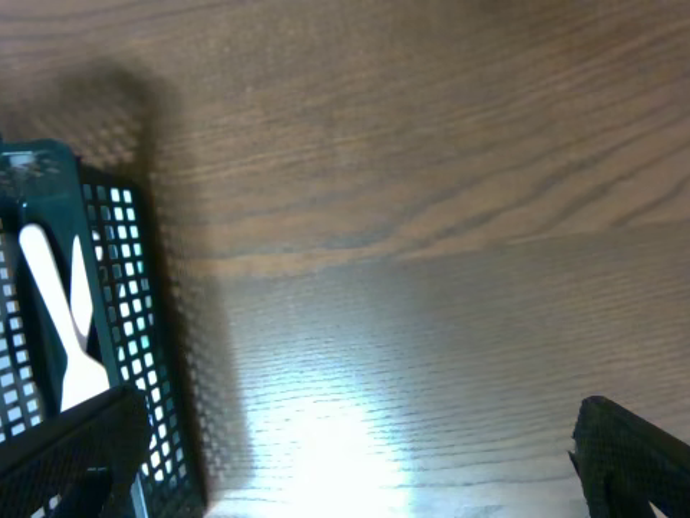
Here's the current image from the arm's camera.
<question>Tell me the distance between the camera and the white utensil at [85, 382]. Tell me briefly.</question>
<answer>Estimated at 335 millimeters.</answer>
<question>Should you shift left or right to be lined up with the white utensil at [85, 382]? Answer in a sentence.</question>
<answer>It's left for the white utensil at [85, 382].</answer>
